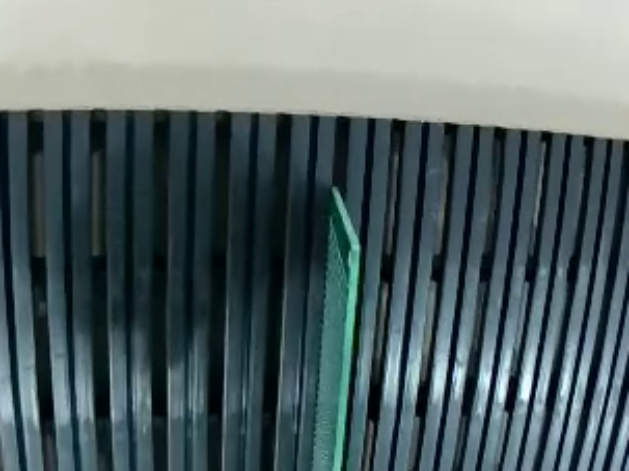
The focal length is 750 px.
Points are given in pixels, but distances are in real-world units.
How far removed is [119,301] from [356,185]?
7.0 centimetres

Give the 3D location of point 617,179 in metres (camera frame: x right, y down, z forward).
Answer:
(0.096, -0.019, 0.223)

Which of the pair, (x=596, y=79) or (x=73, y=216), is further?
(x=596, y=79)

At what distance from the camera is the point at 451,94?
0.227 meters

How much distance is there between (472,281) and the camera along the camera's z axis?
8.58 inches

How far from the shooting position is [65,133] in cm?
18.1

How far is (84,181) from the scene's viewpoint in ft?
0.595

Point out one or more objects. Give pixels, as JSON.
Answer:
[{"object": "upright BCB", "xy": [337, 411]}]

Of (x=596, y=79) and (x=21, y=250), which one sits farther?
(x=596, y=79)

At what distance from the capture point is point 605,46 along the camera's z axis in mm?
238

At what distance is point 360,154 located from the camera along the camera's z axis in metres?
0.199

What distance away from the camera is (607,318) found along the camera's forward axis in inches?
9.22

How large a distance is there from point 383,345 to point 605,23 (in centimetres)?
13.4

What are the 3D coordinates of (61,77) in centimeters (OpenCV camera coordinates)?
(-7.0, -4.5, 19.5)

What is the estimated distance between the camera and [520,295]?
0.730 feet

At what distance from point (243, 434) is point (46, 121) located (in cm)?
10.4

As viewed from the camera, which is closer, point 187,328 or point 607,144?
point 187,328

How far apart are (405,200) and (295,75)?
0.048 meters
